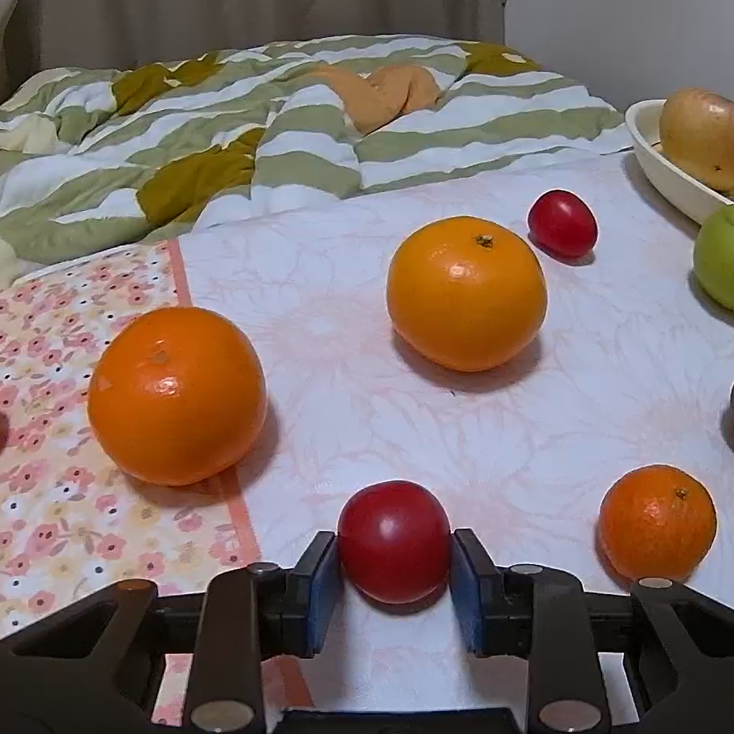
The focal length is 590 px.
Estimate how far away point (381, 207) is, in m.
0.294
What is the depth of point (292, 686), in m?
0.144
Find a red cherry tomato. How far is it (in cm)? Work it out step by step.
Pixel: (391, 531)
Opposite edges: (393, 480), (393, 604)
Size in pixels = 604 - 480 = 124 px
Physical size ≈ 3.2 cm
Depth = focal length * physical size / size in pixels = 590 * 3.2 / 124 = 15.2 cm
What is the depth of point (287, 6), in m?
1.126
